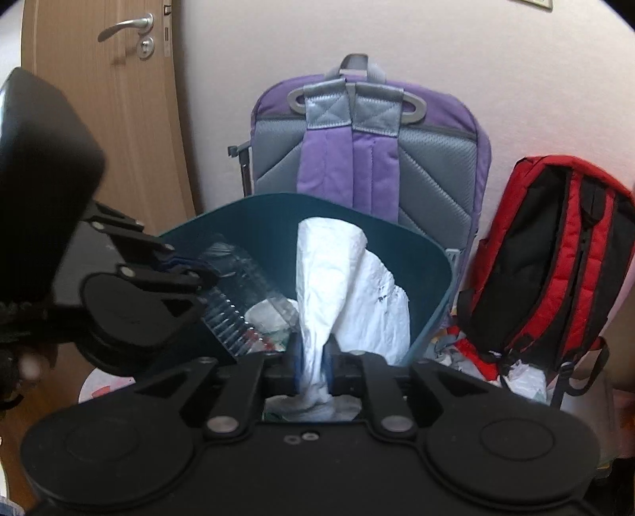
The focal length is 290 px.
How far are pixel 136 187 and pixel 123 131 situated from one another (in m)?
0.159

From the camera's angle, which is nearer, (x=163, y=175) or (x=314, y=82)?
(x=314, y=82)

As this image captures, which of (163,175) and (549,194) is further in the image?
(163,175)

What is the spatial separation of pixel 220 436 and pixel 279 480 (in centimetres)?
1.6

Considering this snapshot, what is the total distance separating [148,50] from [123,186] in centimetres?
38.3

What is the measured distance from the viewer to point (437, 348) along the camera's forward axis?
17.46 inches

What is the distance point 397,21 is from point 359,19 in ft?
0.213

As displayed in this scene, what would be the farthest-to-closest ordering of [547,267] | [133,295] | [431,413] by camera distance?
[547,267] → [133,295] → [431,413]

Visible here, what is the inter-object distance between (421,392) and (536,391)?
1.658 ft

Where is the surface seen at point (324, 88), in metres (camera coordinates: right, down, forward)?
(0.014, -0.191, 0.273)

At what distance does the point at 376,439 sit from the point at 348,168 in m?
0.288

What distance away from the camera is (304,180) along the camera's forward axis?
12.19 inches

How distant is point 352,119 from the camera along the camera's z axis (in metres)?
0.279

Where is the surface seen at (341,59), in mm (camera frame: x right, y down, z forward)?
(53, -364, 421)

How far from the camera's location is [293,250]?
0.335 metres

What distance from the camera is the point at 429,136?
262 millimetres

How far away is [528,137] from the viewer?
1.118ft

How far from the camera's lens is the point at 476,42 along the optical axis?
0.983ft

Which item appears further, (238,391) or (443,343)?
(443,343)

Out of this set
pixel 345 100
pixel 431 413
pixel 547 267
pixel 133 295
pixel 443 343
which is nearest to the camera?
pixel 431 413

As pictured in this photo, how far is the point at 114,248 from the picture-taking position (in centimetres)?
12.8

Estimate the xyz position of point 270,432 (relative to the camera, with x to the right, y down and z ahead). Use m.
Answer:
(-0.008, 0.034, 0.055)

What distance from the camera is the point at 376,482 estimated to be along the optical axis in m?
0.040
